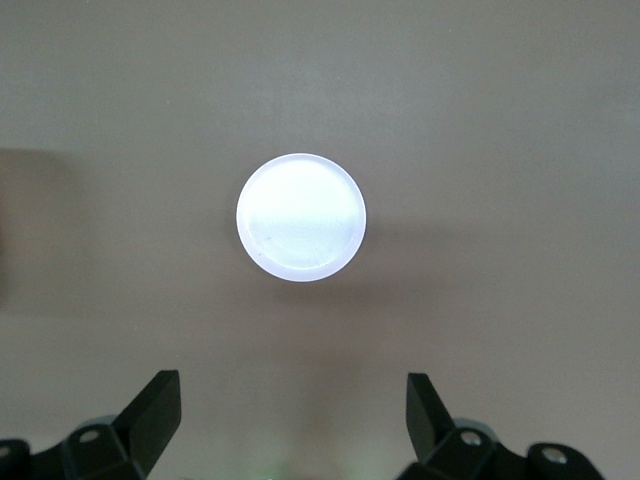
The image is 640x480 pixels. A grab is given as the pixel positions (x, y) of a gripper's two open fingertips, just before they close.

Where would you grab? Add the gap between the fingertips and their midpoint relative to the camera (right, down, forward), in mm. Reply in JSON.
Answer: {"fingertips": [[338, 236], [364, 248]], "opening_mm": 42, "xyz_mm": [43, 1, 572]}

